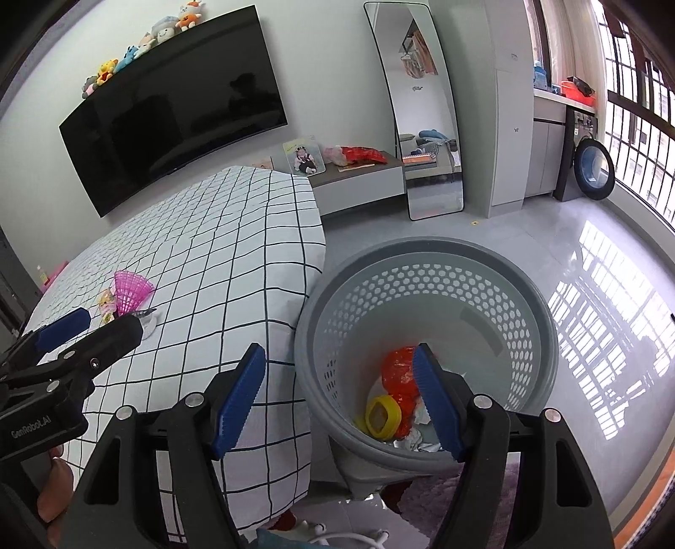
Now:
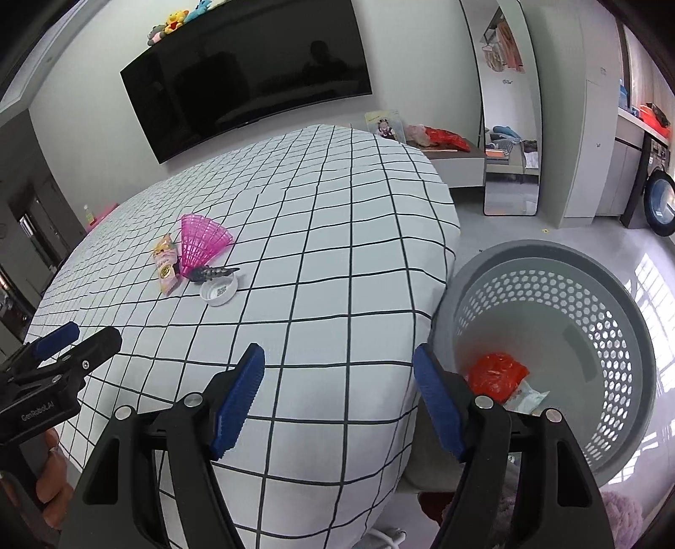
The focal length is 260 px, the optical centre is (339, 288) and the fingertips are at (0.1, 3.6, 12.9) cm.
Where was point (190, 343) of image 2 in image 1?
[128, 369]
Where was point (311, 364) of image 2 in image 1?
[199, 369]
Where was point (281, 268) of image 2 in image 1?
[184, 304]
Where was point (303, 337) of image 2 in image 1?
[194, 351]
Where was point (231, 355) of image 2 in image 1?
[153, 373]
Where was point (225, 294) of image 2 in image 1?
[148, 329]
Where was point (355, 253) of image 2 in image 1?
[232, 284]
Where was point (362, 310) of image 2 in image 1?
[231, 325]
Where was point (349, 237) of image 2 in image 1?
[230, 271]
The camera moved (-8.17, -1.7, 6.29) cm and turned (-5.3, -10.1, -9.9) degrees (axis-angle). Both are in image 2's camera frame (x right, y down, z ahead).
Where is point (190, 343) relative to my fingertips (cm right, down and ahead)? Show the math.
Same point in image 1: (128, 369)
Lens distortion: too large to triangulate
Depth ≈ 20.2 cm
Right of the camera ≈ -13.3 cm
Down from the camera ≈ 4.9 cm
From the fingertips = (right, down, depth) − fingertips = (-13.3, 4.9, 20.2) − (0.1, 3.6, 12.9) = (-13.4, 1.3, 7.3) cm
Between the fingers? no
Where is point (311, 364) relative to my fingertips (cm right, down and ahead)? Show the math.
Same point in image 1: (199, 369)
Lens distortion: too large to triangulate
Depth ≈ 16.9 cm
Right of the camera ≈ -1.8 cm
Down from the camera ≈ 5.2 cm
From the fingertips = (right, down, depth) − fingertips = (-1.8, 5.2, 16.9) − (0.1, 3.6, 12.9) = (-1.9, 1.6, 4.0) cm
Between the fingers? no
